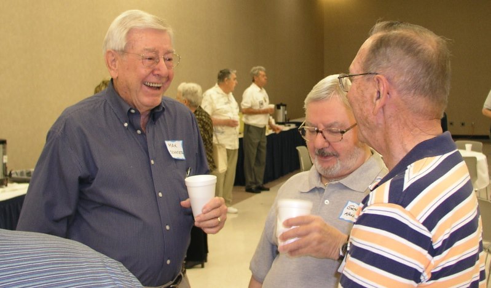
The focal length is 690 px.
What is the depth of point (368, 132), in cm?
174.2
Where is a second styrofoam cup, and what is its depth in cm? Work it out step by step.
Position in the image: (289, 213)
Edge pixels: (278, 242), (299, 199)
Span in the image = √((299 - 278)² + (242 - 199)²) = 48 px
Actual span ≈ 13.1 cm
Distance = focal length × actual span / span in the image = 690 × 13.1 / 48 = 188.3 cm
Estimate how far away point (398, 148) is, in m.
1.689
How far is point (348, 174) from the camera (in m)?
2.315
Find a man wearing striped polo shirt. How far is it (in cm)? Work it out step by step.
Position in the image: (417, 166)
Edge pixels: (395, 22), (423, 285)
Span in the image = √((423 - 395)² + (285 - 22)²) = 264 px
Actual span ≈ 61.9 cm
Distance = focal length × actual span / span in the image = 690 × 61.9 / 264 = 161.8 cm
